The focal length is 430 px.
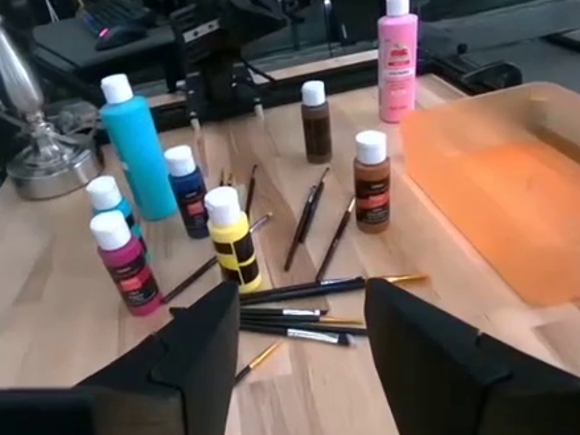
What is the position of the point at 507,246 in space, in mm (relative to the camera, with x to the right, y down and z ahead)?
(169, 23, 341)

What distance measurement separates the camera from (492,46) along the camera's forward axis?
10.456ft

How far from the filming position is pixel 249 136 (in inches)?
25.34

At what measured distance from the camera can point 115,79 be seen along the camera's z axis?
1.378 ft

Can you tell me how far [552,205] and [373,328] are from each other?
16.24 inches

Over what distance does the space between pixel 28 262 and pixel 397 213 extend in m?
0.410

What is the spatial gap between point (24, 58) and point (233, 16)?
268 millimetres

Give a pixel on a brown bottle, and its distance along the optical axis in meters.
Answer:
(371, 183), 0.401 meters

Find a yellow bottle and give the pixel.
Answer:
(231, 241)

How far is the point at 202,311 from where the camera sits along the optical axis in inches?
3.29

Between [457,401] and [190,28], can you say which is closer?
[457,401]

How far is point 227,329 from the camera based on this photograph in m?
0.085

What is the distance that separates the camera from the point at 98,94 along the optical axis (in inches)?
25.81

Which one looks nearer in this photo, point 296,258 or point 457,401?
point 457,401

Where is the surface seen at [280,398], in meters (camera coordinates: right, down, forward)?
(-0.007, 0.129, 0.303)

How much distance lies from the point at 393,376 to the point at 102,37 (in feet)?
3.503

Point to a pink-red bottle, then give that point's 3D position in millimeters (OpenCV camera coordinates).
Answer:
[130,259], at (-132, 35, 347)

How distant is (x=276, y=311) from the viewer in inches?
14.26

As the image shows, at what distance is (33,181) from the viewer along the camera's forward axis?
1.831ft
